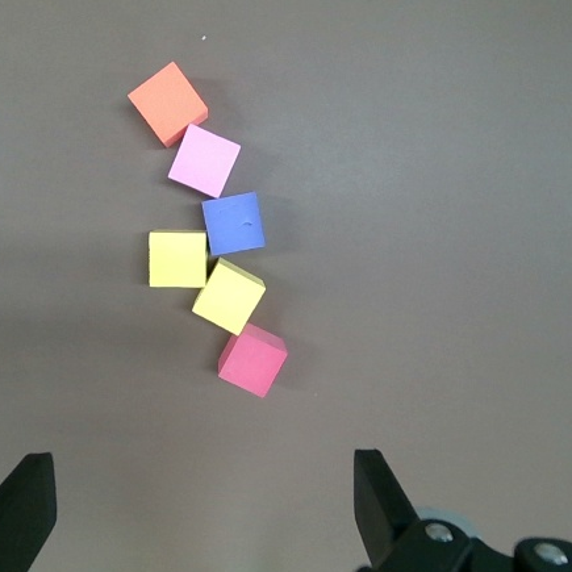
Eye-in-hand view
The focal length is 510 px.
Relative to the photo, should the yellow cube seen at <230, 293> be pushed down or up so it arrives at the orange block seen at <166, 99>?
up

From the camera's view, does the orange block seen at <166, 99> sit left or right of the gripper?
left

Moving the gripper 900 millimetres ahead, are its fingertips left short of the yellow cube seen at <230, 293>?
No.

